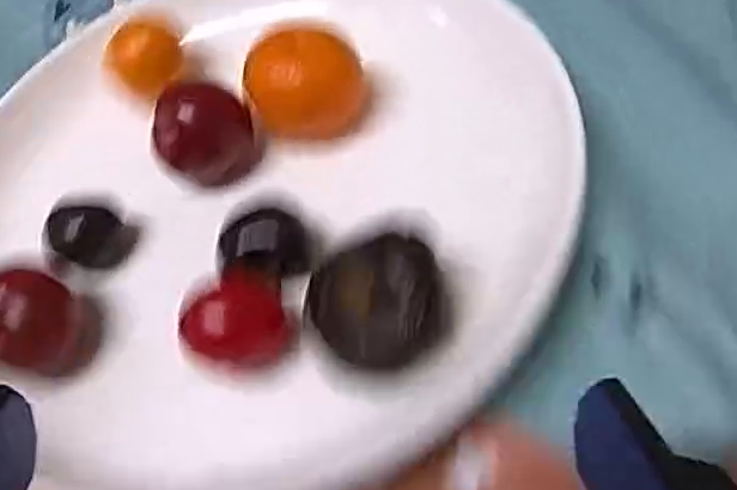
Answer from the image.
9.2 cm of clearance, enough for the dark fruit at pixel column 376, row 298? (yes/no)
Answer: yes
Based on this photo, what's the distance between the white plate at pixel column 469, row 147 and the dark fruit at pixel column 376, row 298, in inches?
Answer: Close to 3.1 in.
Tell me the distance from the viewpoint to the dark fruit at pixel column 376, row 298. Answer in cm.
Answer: Approximately 20.8 cm.
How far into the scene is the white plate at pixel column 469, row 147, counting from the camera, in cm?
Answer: I'd say 25.8 cm.
